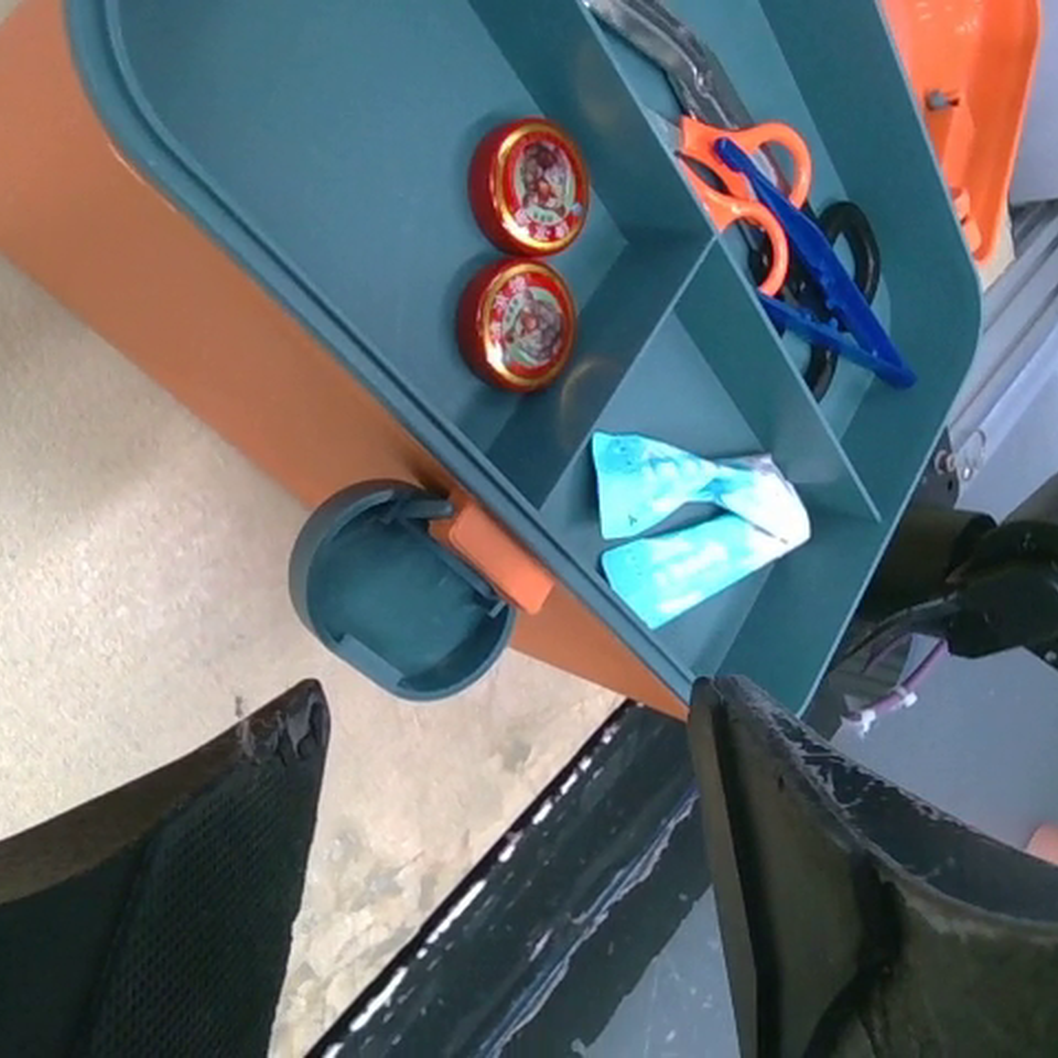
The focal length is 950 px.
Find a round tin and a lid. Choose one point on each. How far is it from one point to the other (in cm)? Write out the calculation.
Round tin: pixel (527, 177), depth ≈ 18.0 cm
Lid: pixel (391, 600), depth ≈ 17.8 cm
Difference across the image ≈ 8.4 cm
Depth difference = 18.0 − 17.8 = 0.2 cm
Total distance = √(difference across the image² + depth difference²) = √(8.4² + 0.2²) = 8.4 cm
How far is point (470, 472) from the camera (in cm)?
16.0
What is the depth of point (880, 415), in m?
0.278
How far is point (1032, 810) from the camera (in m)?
0.721
